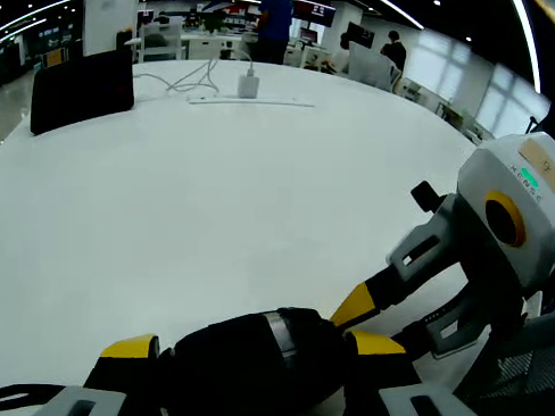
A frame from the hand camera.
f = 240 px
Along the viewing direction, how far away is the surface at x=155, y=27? 1.878 meters
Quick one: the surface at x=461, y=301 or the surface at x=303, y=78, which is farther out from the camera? the surface at x=303, y=78
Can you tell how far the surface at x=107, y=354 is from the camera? 0.067 meters
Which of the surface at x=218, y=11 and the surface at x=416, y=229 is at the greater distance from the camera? the surface at x=218, y=11
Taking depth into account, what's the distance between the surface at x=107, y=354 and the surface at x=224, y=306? 0.100 meters
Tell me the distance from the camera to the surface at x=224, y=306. 0.161 meters
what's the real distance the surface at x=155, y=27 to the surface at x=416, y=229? 3.024 meters
